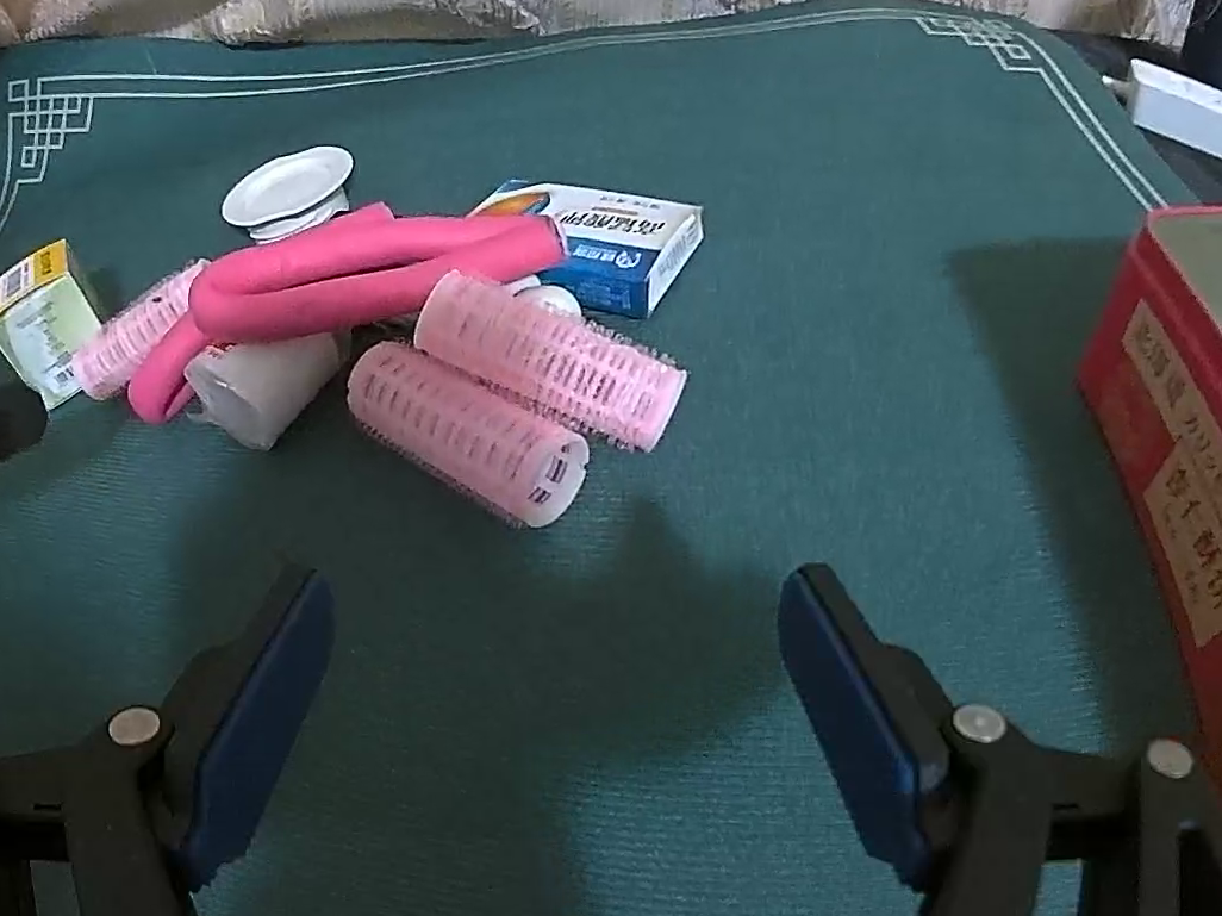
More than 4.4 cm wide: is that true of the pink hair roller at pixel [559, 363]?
No
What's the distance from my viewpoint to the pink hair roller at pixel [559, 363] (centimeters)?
Roughly 18.7 cm
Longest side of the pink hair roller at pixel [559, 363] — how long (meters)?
Roughly 0.072 m
